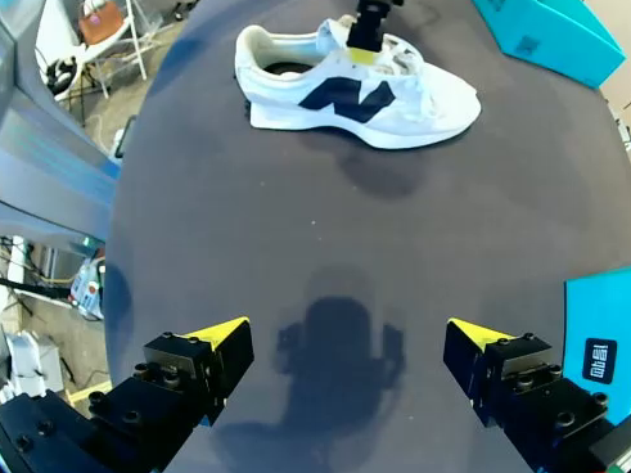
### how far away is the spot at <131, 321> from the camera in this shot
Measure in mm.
Its depth is about 289 millimeters.

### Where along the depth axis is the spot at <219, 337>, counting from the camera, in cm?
Depth: 9.3 centimeters.

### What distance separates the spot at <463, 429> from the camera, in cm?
Around 22.5 centimeters.

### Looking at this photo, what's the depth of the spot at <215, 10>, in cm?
That's 40.2 centimeters.

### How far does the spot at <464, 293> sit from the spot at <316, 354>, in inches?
Straight line: 6.8 inches.

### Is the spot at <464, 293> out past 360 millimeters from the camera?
no

